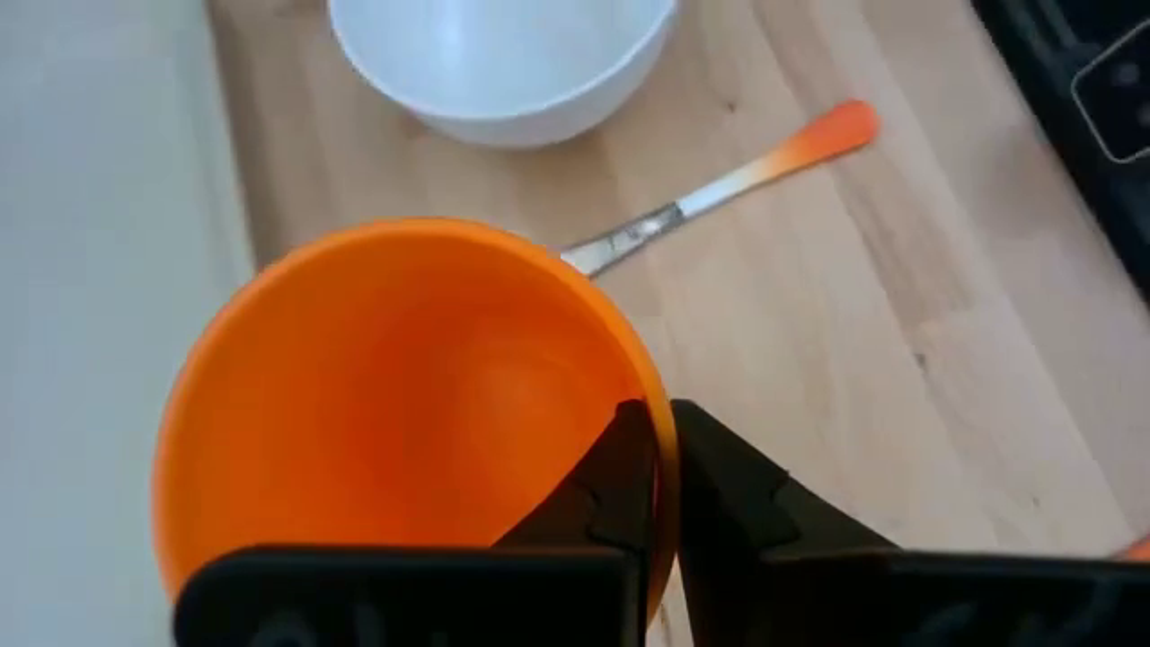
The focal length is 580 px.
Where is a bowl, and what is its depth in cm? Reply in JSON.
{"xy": [513, 70], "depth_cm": 28.6}
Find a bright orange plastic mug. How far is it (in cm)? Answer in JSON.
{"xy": [408, 376], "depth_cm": 13.5}
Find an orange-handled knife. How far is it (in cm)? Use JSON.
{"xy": [845, 128], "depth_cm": 26.8}
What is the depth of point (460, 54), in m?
0.282
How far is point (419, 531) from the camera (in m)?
0.136
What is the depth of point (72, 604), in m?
0.272
